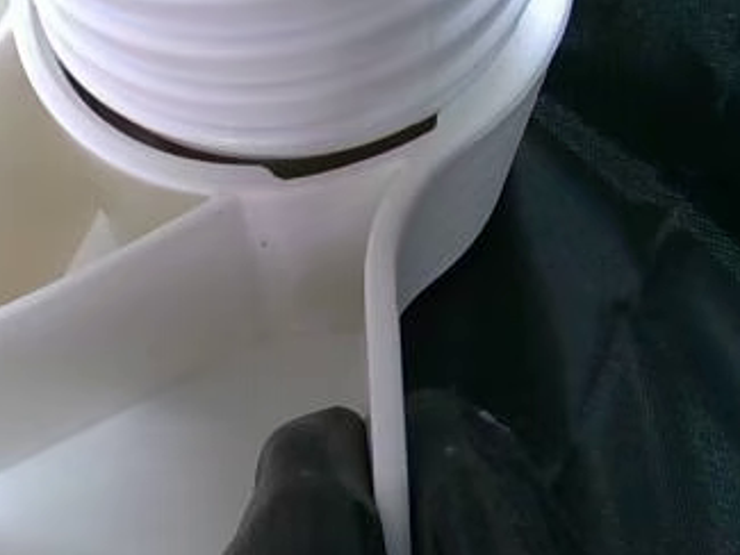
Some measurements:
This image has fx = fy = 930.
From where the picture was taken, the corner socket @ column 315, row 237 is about 0.106 m away.
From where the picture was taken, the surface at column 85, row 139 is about 0.102 m away.
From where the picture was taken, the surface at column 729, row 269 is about 0.125 m away.
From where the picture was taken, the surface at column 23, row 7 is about 0.104 m away.
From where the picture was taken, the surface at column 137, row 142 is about 0.100 m away.
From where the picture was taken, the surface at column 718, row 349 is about 0.120 m away.
